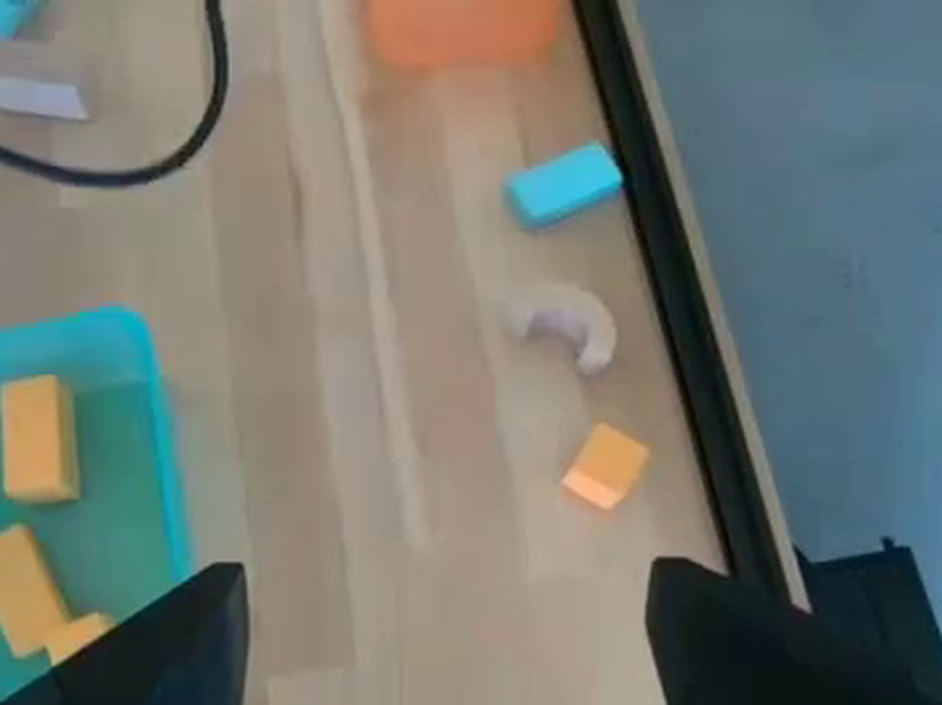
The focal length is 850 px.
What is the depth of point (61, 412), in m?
0.442
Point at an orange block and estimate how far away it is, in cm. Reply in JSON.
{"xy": [605, 469], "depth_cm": 42.2}
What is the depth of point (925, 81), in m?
1.460
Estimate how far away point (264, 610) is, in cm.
43.5
